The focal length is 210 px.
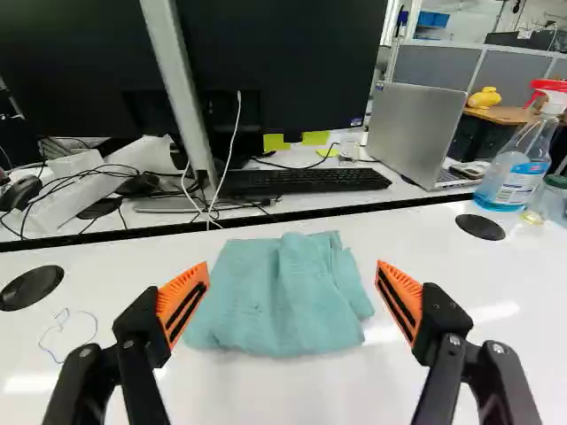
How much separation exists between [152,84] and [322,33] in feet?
1.127

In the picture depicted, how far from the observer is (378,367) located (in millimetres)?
236

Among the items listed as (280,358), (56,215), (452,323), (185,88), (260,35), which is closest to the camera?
(452,323)

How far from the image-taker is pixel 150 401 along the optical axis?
81mm

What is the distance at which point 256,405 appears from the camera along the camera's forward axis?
0.209 m

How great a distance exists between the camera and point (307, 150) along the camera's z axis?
0.814 metres

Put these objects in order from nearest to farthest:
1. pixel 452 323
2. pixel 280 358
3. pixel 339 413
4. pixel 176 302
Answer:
pixel 452 323 → pixel 176 302 → pixel 339 413 → pixel 280 358

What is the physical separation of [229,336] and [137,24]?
0.505 metres

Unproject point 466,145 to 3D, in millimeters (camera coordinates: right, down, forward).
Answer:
(1722, -732, 2048)

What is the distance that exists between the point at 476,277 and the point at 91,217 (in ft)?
2.468

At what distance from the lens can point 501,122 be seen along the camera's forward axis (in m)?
1.548

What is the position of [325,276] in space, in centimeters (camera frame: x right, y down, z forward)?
(5.2, 8.5, 31.7)

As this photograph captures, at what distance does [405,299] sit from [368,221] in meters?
0.346

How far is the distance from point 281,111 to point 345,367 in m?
0.492

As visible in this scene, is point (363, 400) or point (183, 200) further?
point (183, 200)

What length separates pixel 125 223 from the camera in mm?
443

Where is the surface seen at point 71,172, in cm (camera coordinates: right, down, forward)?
(-52.2, -11.4, 49.1)

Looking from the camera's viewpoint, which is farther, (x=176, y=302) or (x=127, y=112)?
(x=127, y=112)

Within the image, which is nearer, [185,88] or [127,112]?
[185,88]

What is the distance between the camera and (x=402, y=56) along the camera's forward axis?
5.072 ft

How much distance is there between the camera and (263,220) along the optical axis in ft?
1.548

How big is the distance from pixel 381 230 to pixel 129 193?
0.585 meters

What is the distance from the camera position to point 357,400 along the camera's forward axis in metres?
0.212
